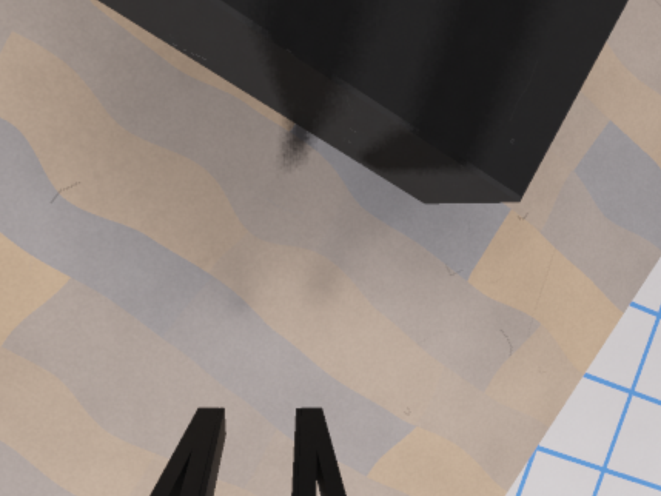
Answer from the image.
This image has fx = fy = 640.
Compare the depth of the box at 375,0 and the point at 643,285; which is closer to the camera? The box at 375,0 is in front.
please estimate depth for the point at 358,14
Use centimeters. Around 10.3 cm.
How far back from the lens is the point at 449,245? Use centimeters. Around 15.8 cm.
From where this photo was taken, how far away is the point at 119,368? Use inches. About 5.5 in.
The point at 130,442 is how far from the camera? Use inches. Roughly 5.6 in from the viewpoint.
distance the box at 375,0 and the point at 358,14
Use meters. Just about 0.004 m.
